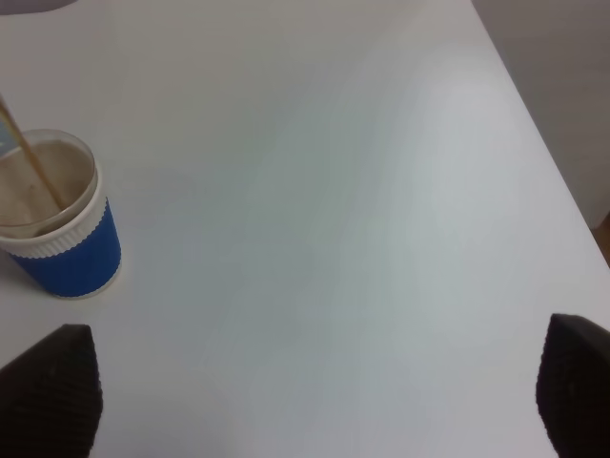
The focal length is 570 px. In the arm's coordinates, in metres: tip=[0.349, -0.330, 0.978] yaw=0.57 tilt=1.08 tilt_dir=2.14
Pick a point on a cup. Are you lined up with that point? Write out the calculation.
Cup: at (58, 218)
Spot straight below the gripper: below the image
Error right in the image ~ -0.140 m
Error up in the image ~ 0.160 m
Image right, in the arm's axes = (cos(yaw), sin(yaw)) = (cos(0.57), sin(0.57)) = (0.842, 0.540)
Image up, in the arm's axes = (-sin(yaw), cos(yaw)) = (-0.540, 0.842)
Move = error right * image right + error up * image up = -0.140 * (0.842, 0.540) + 0.160 * (-0.540, 0.842) = (-0.204, 0.059) m
Goal = tip + move = (0.349, -0.330) + (-0.204, 0.059) = (0.145, -0.271) m
Length of the move = sqrt((-0.204)**2 + 0.059**2) = 0.212 m
Lined up (within 0.02 m)? 0.212 >= 0.02, so no
